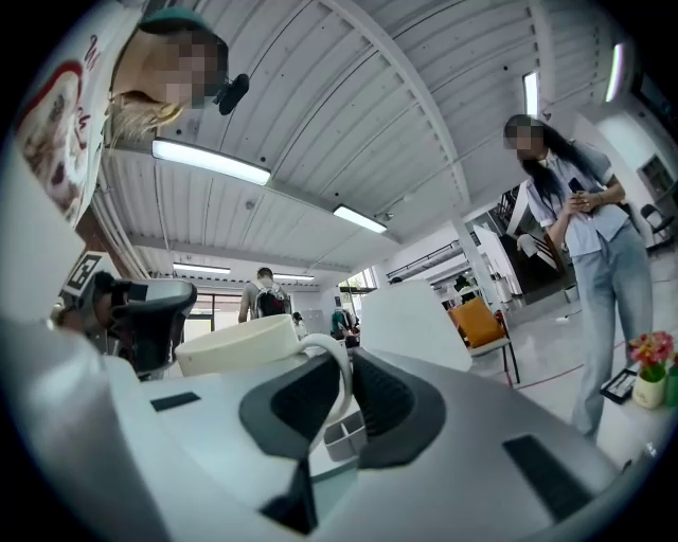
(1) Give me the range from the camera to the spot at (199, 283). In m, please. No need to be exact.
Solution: Roughly 3.8 metres
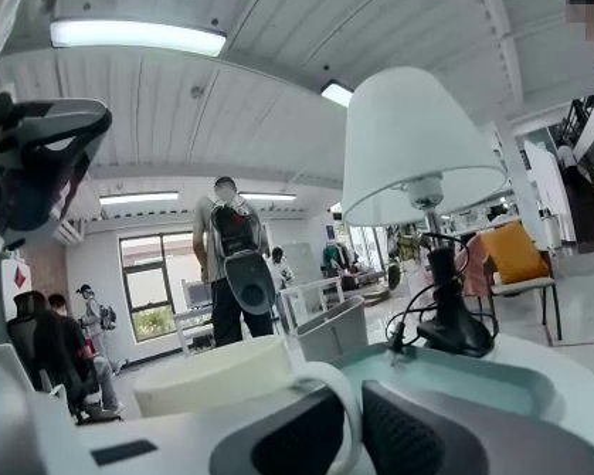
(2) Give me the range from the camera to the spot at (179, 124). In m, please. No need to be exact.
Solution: Roughly 2.5 metres
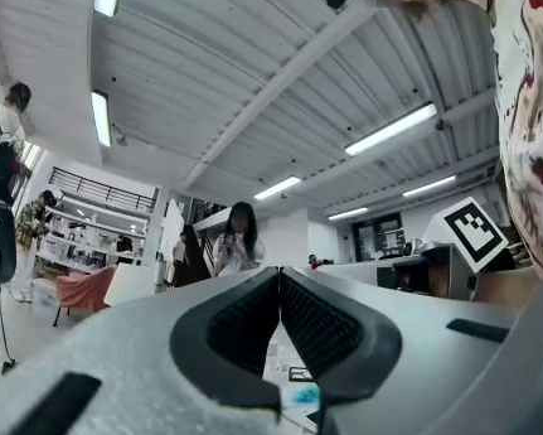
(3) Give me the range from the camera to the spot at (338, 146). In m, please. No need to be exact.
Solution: Roughly 2.9 metres
